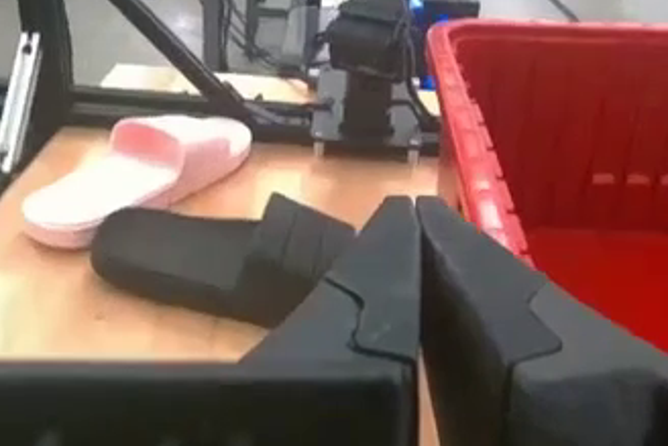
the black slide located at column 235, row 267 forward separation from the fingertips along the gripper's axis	34.8 centimeters
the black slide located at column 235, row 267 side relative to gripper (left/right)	left
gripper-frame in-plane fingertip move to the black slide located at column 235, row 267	9.9 centimeters left, then 22.4 centimeters down
